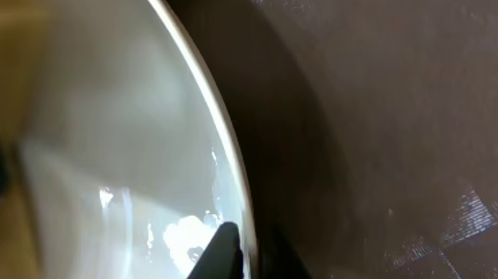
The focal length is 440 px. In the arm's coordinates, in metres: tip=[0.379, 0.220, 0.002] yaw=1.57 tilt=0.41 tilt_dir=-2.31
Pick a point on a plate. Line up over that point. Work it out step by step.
Plate: pixel (132, 162)
Going straight down, the gripper lands at: (262, 221)
Gap right in the image ≈ -0.033 m
Gap up in the image ≈ 0.012 m
Image right, in the arm's axes = (cos(yaw), sin(yaw)) = (cos(1.57), sin(1.57)) = (0.001, 1.000)
Image up, in the arm's axes = (-sin(yaw), cos(yaw)) = (-1.000, 0.001)
Move = gap right × image right + gap up × image up = -0.033 × (0.001, 1.000) + 0.012 × (-1.000, 0.001) = (-0.012, -0.033) m
New position = tip + move = (0.379, 0.220) + (-0.012, -0.033) = (0.367, 0.187) m
Distance to move = √((-0.012)² + (-0.033)²) = 0.035 m
Lined up before the move (within 0.02 m)? 0.035 ≥ 0.02, so no
